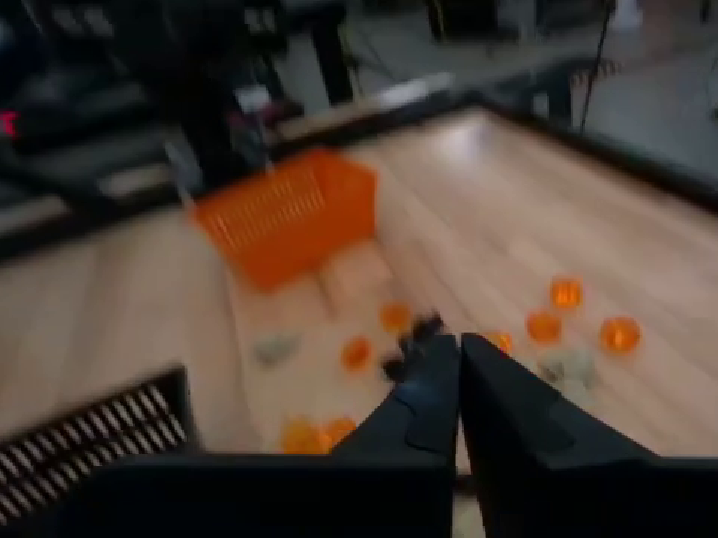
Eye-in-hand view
1. Distance of the orange bin at [319, 208] from the gripper fingertips, in cm?
About 33.1 centimeters straight-line.
